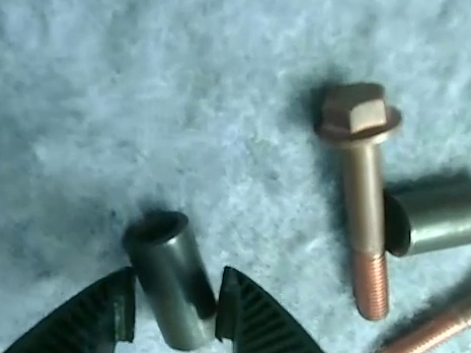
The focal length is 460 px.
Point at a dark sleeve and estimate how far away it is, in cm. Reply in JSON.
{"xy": [168, 270], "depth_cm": 11.2}
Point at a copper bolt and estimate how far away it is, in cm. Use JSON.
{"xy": [361, 209], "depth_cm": 12.6}
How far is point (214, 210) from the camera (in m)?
0.127
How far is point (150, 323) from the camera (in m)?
0.138
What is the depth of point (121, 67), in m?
0.108
